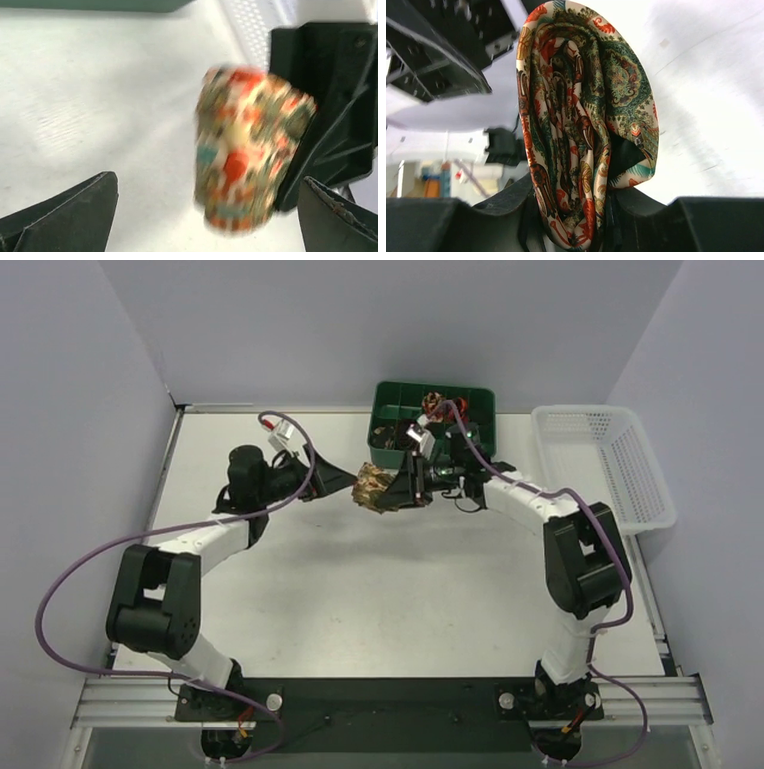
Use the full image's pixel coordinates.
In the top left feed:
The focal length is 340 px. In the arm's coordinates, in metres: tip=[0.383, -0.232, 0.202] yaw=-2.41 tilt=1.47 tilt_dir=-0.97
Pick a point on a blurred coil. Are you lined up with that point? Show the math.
Blurred coil: pixel (246, 148)
Going straight down, the gripper lands at: (21, 242)
Gap right in the picture ≈ 0.011 m
Gap up in the picture ≈ 0.017 m
Picture right, in the arm's axes = (cos(yaw), sin(yaw)) = (cos(-2.41), sin(-2.41)) = (-0.744, -0.668)
Picture up, in the arm's axes = (-sin(yaw), cos(yaw)) = (0.668, -0.744)
Move = gap right · picture right + gap up · picture up = 0.011 · (-0.744, -0.668) + 0.017 · (0.668, -0.744) = (0.003, -0.020) m
Goal = tip + move = (0.383, -0.232) + (0.003, -0.020) = (0.386, -0.252) m
Length of the move = √(0.003² + (-0.020)²) = 0.02022 m
Lined up (within 0.02 m)? 0.02022 ≥ 0.02, so no
